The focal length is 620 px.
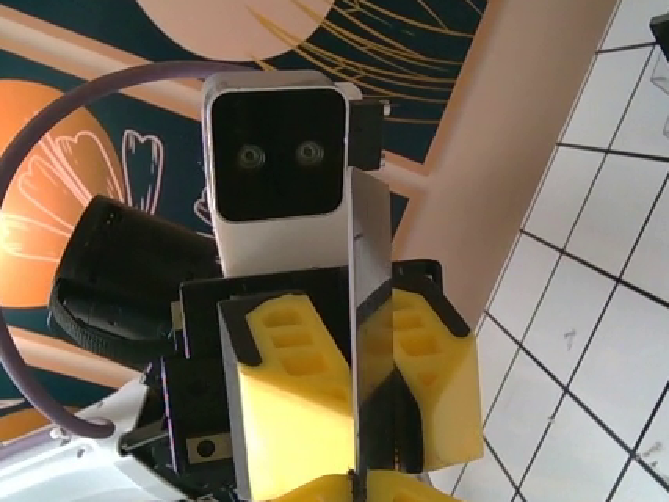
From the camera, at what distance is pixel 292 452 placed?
0.138 meters

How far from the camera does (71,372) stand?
29.77 inches

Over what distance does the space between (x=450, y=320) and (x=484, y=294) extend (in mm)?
571

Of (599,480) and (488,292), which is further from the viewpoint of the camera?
(488,292)

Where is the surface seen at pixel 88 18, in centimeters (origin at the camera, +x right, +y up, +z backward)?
(-26.1, 24.7, -67.3)

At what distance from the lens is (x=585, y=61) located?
0.668 meters

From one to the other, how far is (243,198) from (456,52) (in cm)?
57.9

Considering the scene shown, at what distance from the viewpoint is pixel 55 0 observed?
66.6 centimetres

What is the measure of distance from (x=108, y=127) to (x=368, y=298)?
667 millimetres

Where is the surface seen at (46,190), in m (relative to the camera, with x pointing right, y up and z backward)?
(-0.328, 0.068, -0.712)

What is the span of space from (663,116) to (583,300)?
163mm

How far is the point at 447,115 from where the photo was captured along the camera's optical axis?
0.726 metres

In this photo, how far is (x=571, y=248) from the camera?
575 mm

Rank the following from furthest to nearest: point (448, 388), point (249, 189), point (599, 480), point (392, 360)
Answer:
point (599, 480)
point (249, 189)
point (448, 388)
point (392, 360)

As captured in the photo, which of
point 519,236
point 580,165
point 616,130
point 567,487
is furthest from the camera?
point 519,236

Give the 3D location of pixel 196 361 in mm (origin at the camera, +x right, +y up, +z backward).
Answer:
(-44, -36, -199)

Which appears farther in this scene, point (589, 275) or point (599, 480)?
point (589, 275)

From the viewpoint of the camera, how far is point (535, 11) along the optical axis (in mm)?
699

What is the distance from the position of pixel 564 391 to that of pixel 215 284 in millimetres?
402

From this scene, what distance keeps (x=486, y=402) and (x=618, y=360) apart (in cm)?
19.7

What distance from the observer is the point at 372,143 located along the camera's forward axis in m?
0.199

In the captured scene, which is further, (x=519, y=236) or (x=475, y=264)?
(x=475, y=264)

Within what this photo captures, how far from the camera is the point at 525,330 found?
0.605 meters
